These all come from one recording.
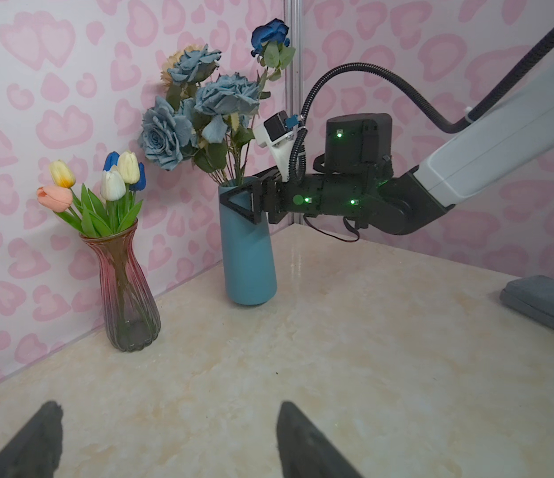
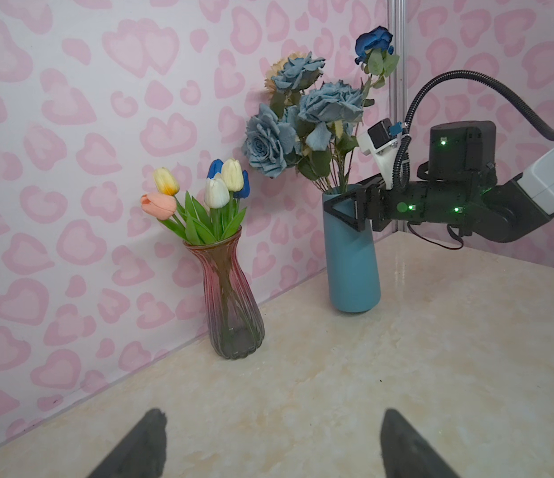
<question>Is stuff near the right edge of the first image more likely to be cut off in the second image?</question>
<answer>yes</answer>
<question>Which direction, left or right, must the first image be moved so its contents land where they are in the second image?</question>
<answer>right</answer>
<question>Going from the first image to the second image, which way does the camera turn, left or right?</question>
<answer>left</answer>
